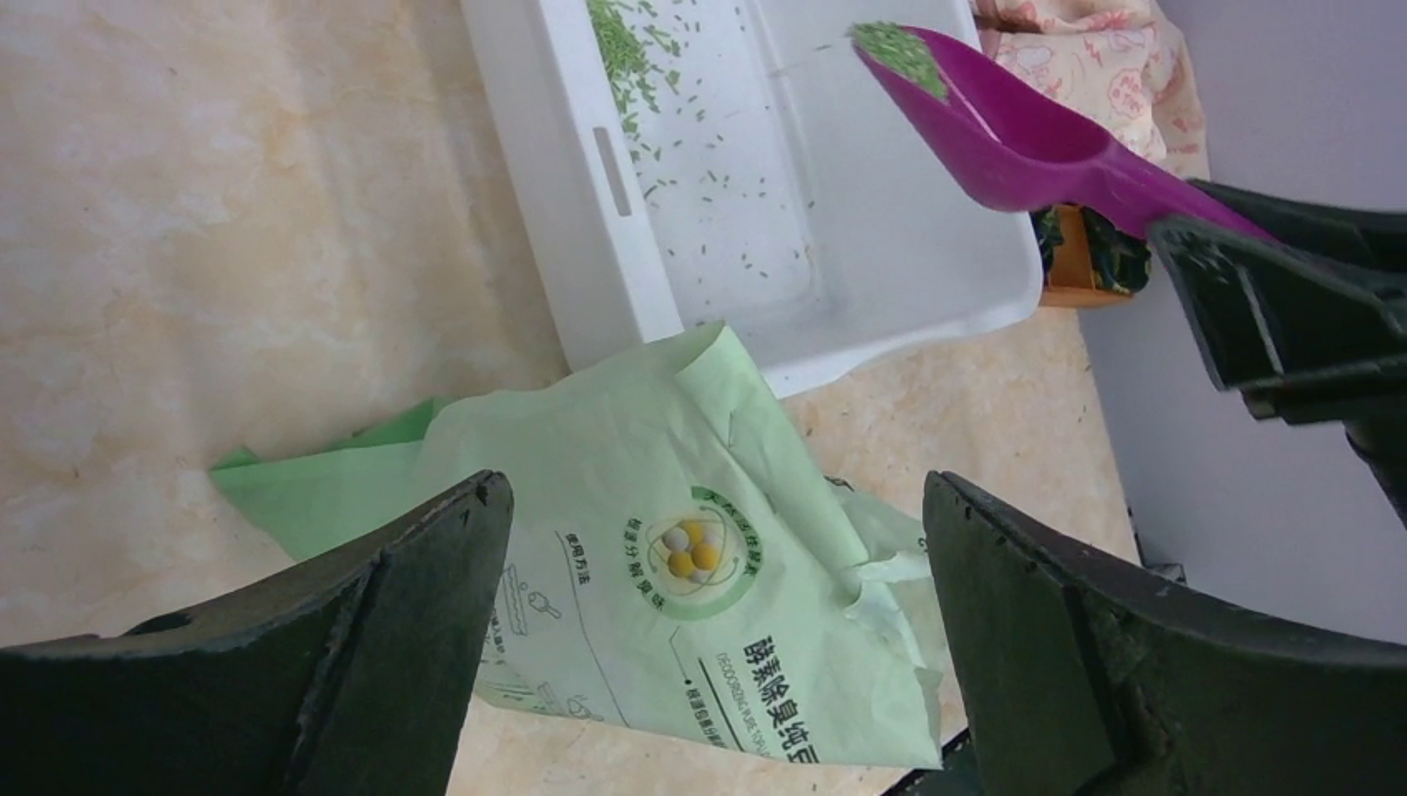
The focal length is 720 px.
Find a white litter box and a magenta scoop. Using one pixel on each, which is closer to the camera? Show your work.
White litter box: at (793, 224), depth ~ 55.1 cm
Magenta scoop: at (1027, 156), depth ~ 30.8 cm
Depths: 30.8 < 55.1
Answer: magenta scoop
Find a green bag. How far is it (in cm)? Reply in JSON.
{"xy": [715, 609], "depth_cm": 24.0}
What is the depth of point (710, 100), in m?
0.52
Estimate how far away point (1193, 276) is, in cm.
29.6
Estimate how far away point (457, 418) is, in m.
0.24
